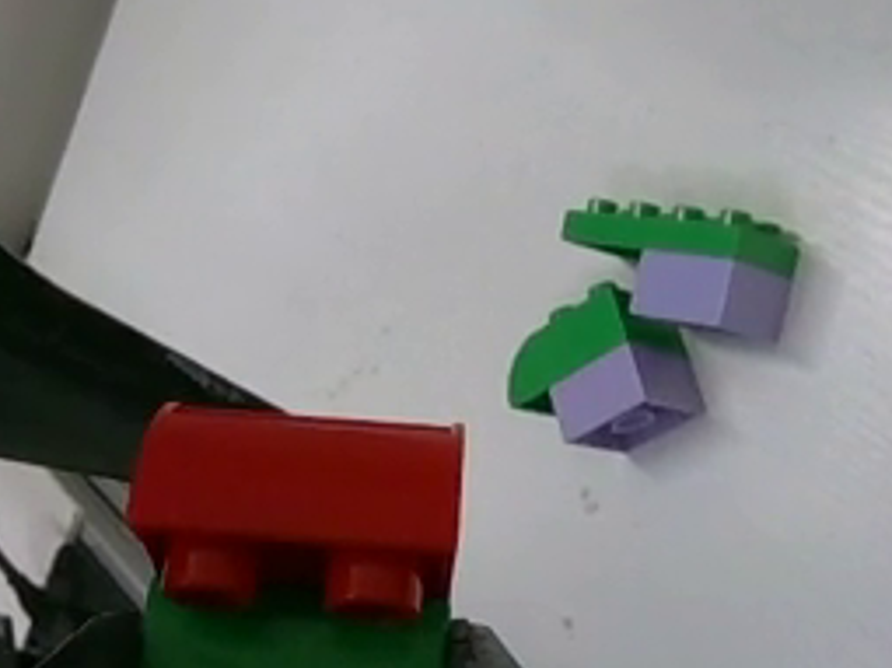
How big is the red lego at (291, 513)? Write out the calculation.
Physical span ≈ 3.1 cm
Edge pixels: (131, 501), (455, 526)
Span in pixels = √((455 - 131)² + (526 - 501)²) = 325 px
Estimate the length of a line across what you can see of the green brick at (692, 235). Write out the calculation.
Physical span ≈ 7.0 cm
Edge pixels: (564, 221), (797, 247)
Span in pixels = √((797 - 564)² + (247 - 221)²) = 234 px
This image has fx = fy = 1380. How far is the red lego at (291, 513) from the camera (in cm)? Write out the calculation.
Depth = focal length × physical span / span in pixels = 1380 × 3.1 / 325 = 13.2 cm
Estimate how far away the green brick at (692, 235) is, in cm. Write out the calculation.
Depth = focal length × physical span / span in pixels = 1380 × 7.0 / 234 = 41.3 cm
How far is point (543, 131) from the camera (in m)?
0.475
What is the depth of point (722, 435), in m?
0.412
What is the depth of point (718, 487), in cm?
41.2
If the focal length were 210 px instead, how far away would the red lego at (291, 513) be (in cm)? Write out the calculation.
Depth = focal length × physical span / span in pixels = 210 × 3.1 / 325 = 2.0 cm
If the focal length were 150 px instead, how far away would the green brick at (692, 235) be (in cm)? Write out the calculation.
Depth = focal length × physical span / span in pixels = 150 × 7.0 / 234 = 4.5 cm
